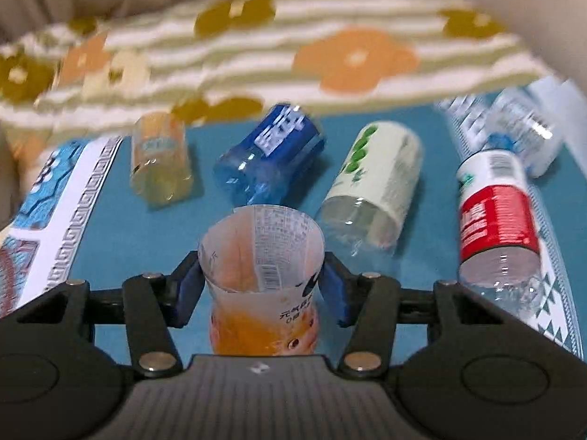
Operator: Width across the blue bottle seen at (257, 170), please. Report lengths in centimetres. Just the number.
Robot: 5.1
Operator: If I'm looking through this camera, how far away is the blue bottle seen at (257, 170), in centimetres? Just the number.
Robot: 26.9
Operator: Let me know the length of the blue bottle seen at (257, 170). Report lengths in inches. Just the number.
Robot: 3.9
